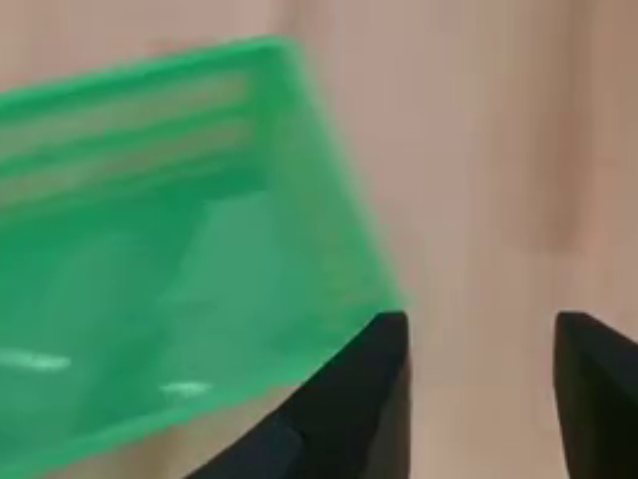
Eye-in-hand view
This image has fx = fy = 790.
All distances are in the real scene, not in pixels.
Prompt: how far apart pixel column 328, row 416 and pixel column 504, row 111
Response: About 280 mm.

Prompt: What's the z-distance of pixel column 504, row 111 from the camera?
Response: Roughly 333 mm from the viewpoint.

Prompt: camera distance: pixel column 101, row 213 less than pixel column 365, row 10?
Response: yes

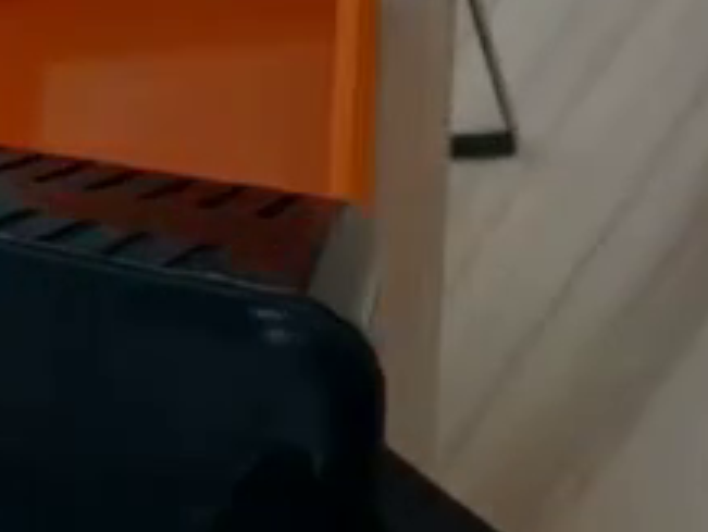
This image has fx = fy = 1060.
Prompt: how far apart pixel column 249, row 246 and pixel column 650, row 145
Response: About 350 mm.

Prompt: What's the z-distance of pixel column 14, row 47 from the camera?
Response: Roughly 311 mm from the viewpoint.

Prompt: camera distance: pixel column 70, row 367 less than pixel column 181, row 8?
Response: yes

